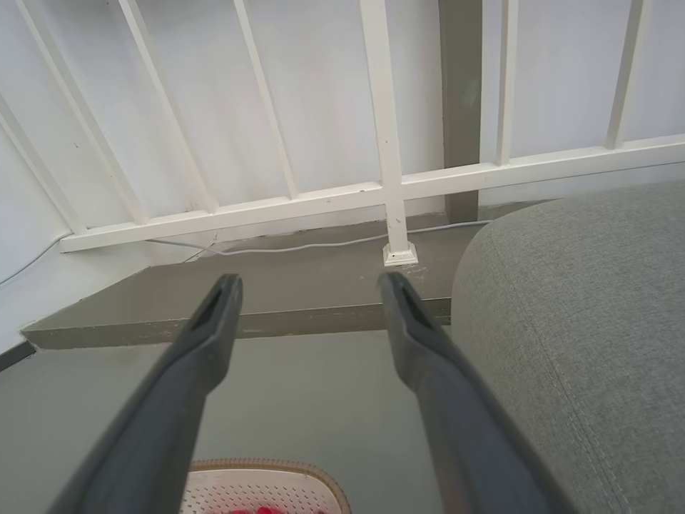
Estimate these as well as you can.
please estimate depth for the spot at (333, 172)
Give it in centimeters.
95.3 cm
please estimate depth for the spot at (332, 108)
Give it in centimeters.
86.1 cm
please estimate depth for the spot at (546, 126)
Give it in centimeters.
80.1 cm
